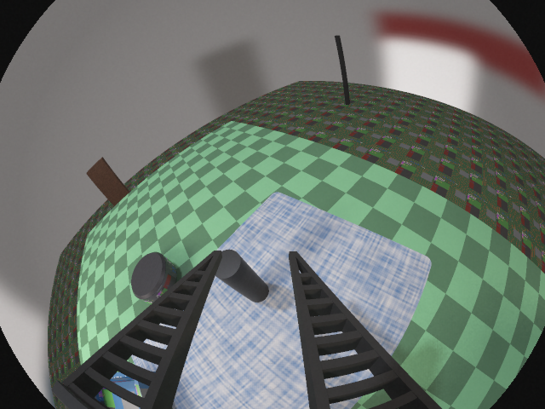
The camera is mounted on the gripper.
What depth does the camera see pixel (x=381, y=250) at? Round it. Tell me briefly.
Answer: Along the camera's viewing axis, pixel (x=381, y=250) is 8 in out.
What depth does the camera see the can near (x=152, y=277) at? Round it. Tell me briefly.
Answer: Along the camera's viewing axis, the can near (x=152, y=277) is 9 in out.
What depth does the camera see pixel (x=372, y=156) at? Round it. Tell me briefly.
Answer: Along the camera's viewing axis, pixel (x=372, y=156) is 65 in out.
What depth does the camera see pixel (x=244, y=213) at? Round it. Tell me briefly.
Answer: Along the camera's viewing axis, pixel (x=244, y=213) is 12 in out.
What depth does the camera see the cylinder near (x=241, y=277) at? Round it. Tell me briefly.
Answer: Along the camera's viewing axis, the cylinder near (x=241, y=277) is 6 in out.
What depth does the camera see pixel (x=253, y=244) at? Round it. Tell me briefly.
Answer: Along the camera's viewing axis, pixel (x=253, y=244) is 10 in out.
